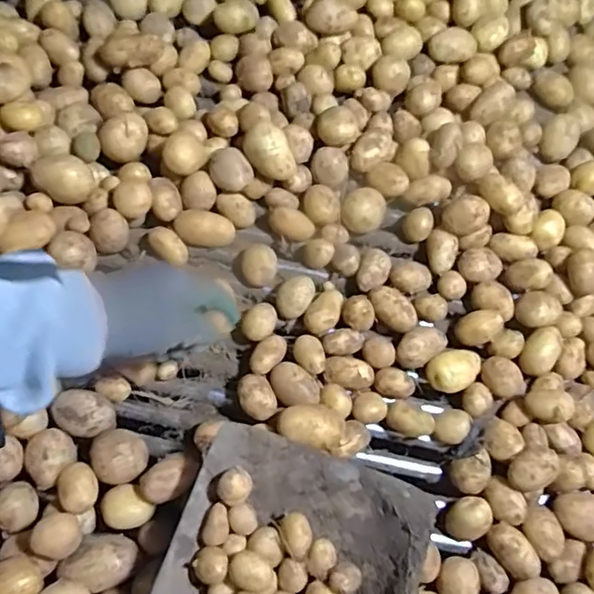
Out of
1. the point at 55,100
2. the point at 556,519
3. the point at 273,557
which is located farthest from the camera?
the point at 55,100

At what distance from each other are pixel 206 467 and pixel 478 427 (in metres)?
0.276

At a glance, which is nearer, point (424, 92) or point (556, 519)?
point (556, 519)

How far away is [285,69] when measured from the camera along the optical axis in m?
0.675

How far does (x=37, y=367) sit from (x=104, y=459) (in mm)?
168

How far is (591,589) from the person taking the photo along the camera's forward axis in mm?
504

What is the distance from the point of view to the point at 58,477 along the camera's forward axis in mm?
486

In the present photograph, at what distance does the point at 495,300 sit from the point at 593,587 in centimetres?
28.2

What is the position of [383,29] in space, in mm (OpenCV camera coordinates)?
(111, -344, 709)

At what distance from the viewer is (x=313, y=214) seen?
0.621 m

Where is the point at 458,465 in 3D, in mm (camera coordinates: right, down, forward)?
(160, 166, 545)

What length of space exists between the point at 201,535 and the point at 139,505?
7.8cm

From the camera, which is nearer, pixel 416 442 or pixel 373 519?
pixel 373 519

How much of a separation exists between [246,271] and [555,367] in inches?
13.73

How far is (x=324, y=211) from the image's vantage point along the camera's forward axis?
24.33 inches

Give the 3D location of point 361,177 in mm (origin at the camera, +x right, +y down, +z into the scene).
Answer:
(77, -143, 659)

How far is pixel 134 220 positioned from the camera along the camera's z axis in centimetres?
60.3

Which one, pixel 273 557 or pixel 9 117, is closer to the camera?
pixel 273 557

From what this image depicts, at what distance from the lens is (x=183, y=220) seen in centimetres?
59.7

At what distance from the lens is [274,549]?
438 mm

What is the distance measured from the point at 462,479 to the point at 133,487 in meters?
0.312

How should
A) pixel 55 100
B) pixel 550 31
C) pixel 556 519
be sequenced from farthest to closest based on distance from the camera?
pixel 550 31
pixel 55 100
pixel 556 519

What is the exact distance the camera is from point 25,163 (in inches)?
21.65
